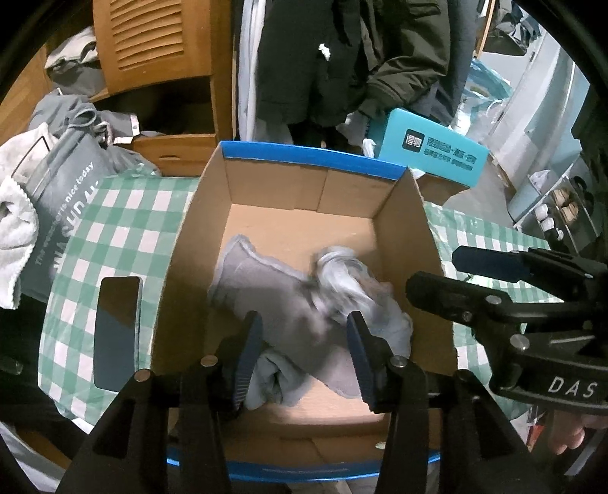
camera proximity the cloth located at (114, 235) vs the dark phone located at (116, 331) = dark phone
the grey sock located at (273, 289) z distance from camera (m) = 0.212
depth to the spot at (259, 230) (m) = 0.306
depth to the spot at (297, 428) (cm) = 19.8
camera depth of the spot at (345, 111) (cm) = 47.9
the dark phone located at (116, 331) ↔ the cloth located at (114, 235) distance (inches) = 6.0
